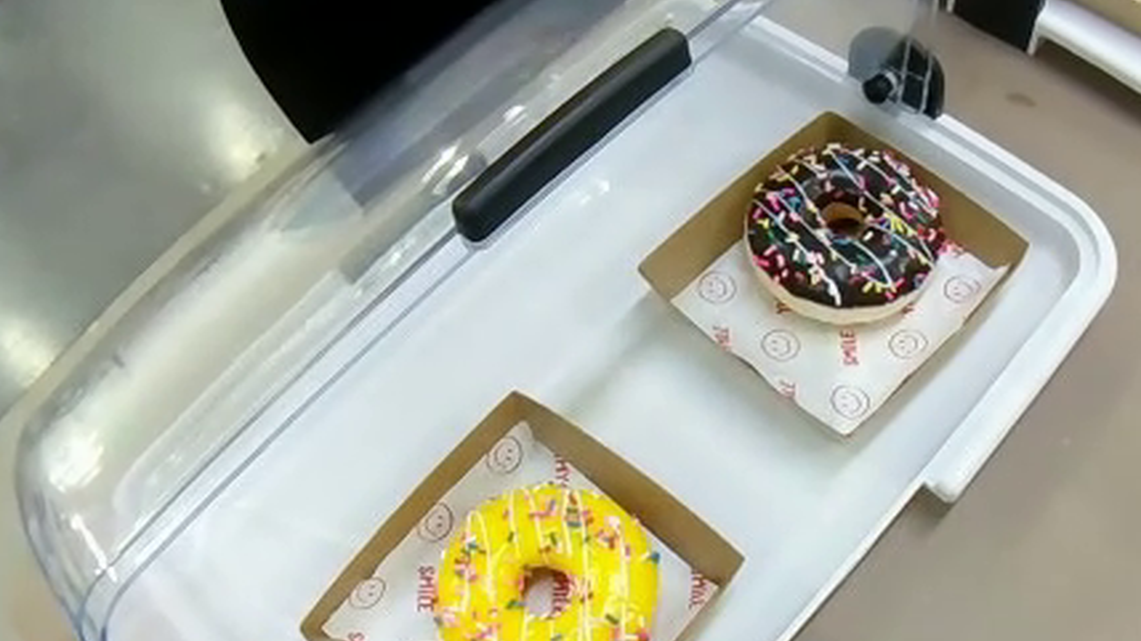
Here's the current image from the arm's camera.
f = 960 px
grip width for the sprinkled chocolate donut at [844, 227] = 9.0 centimeters.
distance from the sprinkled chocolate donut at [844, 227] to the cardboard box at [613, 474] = 16.0 centimeters.
